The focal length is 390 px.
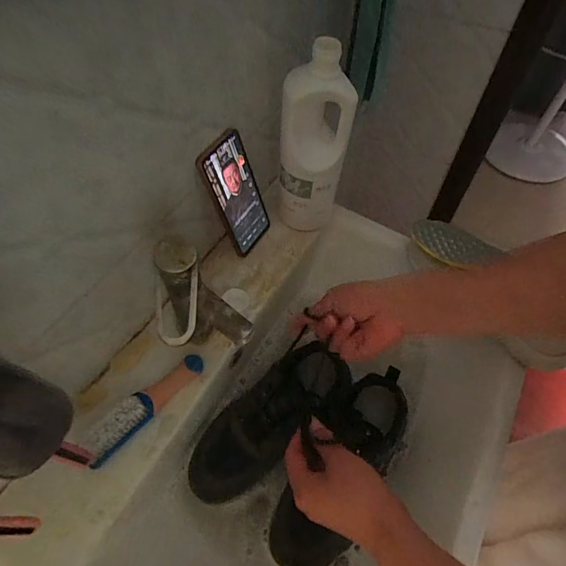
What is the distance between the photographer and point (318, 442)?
14.99 inches

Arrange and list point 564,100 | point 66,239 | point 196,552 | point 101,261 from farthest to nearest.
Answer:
1. point 564,100
2. point 196,552
3. point 101,261
4. point 66,239

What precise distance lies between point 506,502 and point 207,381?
1.543 ft

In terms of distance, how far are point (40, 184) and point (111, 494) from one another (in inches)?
12.90

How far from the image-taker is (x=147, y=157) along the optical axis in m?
0.399

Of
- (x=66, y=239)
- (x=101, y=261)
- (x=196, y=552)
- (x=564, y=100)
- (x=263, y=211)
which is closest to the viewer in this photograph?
(x=66, y=239)

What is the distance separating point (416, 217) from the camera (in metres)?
1.291

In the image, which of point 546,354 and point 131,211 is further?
point 546,354

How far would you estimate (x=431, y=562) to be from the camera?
294 millimetres

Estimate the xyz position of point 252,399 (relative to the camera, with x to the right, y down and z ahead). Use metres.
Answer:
(-0.039, 0.150, 0.494)

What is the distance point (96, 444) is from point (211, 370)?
15.0 centimetres

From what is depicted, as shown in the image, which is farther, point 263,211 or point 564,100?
point 564,100

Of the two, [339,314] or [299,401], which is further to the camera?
[299,401]

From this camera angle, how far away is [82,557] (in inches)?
15.47

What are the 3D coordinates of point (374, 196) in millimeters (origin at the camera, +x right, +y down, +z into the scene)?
(295, -278, 1239)

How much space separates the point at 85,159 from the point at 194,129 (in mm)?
147

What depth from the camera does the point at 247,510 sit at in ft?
1.634

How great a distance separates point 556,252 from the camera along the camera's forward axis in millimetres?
324

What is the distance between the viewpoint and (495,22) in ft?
2.508

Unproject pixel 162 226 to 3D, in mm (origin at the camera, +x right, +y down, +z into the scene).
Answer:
(-146, -69, 469)

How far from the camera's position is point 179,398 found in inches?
18.70

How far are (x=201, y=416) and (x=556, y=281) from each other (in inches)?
16.45

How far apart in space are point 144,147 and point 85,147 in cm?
7.4
